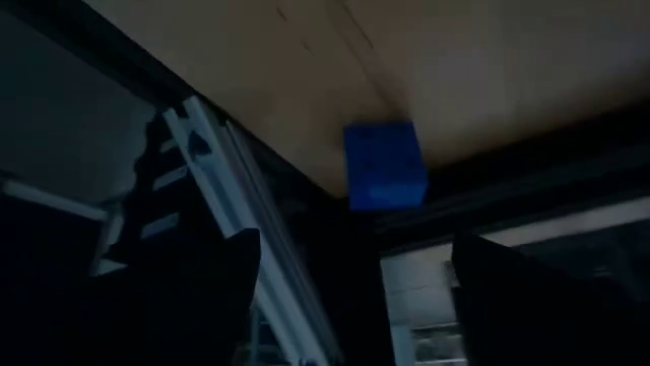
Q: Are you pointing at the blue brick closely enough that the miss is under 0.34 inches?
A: no
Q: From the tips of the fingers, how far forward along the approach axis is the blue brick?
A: 1.2 inches
